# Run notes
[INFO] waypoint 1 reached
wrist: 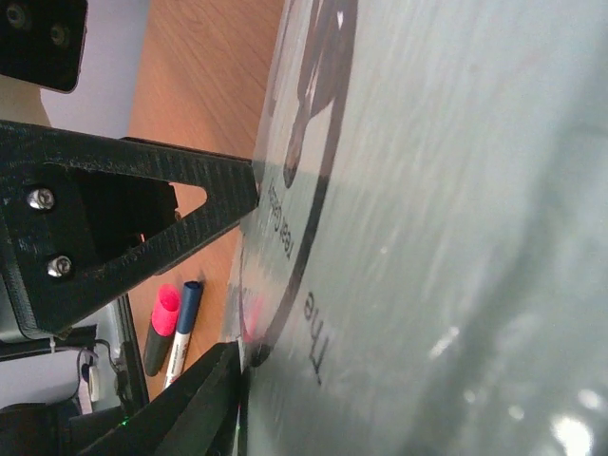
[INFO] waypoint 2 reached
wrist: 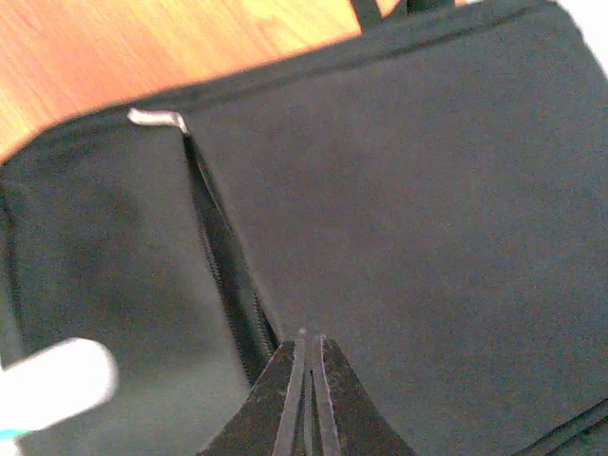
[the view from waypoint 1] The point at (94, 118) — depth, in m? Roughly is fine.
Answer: The camera is 0.46 m from the point at (94, 118).
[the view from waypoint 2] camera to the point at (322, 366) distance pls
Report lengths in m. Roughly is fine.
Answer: The point at (322, 366) sits about 0.08 m away.
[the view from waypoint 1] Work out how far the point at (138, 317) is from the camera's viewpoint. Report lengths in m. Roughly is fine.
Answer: It's 0.42 m away.
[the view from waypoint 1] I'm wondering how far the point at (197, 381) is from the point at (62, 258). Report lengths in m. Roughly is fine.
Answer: 0.08 m
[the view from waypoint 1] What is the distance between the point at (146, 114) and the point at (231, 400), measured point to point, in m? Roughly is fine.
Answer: Approximately 0.37 m.
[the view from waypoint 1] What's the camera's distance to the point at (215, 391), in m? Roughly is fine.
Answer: About 0.07 m from the camera.
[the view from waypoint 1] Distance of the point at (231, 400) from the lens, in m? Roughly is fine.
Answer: 0.08 m.
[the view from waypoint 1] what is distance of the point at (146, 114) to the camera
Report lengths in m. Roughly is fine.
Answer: Its depth is about 0.38 m.
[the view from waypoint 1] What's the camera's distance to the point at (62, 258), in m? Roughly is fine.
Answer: Maybe 0.12 m.
